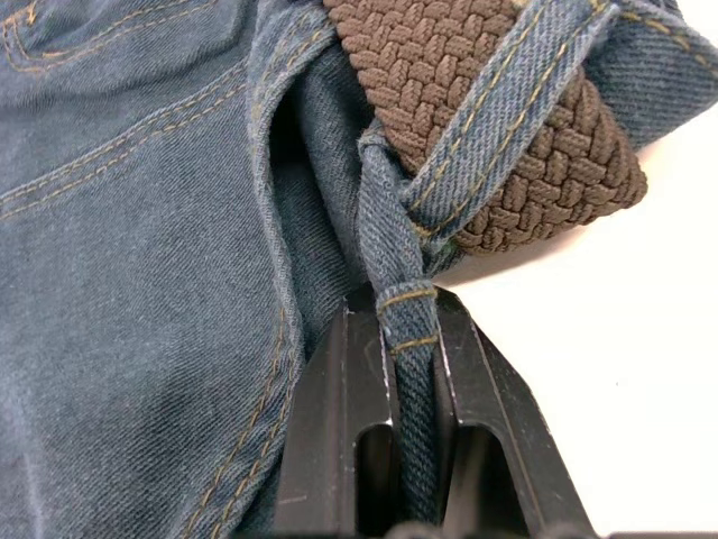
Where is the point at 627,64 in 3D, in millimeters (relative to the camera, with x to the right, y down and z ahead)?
(48, -36, 79)

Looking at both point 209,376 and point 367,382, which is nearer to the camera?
point 367,382

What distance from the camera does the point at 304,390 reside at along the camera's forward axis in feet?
0.213

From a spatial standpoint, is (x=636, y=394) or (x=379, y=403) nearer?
(x=379, y=403)

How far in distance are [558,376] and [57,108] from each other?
16.2 cm

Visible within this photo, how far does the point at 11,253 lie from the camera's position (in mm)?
124

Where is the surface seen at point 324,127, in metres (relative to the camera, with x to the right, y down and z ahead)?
(-0.007, -0.029, 0.093)

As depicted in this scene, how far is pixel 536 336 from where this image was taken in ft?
0.312

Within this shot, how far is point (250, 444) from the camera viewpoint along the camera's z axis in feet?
0.287

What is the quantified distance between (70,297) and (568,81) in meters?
0.124

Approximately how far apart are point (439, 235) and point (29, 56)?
0.507ft

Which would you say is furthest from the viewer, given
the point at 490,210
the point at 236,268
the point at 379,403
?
the point at 236,268

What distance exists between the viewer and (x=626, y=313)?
9.2cm

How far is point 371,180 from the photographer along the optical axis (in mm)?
79

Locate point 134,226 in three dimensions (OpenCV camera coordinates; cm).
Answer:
(-5.9, -1.0, 11.5)

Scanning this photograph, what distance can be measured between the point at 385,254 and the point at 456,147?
2.2cm

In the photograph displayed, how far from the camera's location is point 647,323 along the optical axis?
90 millimetres

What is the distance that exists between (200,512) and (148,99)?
109 mm

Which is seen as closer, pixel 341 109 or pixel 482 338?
pixel 482 338

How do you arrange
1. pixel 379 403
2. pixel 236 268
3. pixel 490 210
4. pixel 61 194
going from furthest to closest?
pixel 61 194 > pixel 236 268 > pixel 490 210 > pixel 379 403

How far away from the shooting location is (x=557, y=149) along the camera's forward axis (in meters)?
0.077

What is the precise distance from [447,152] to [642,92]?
0.039 meters

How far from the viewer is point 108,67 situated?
0.133 metres
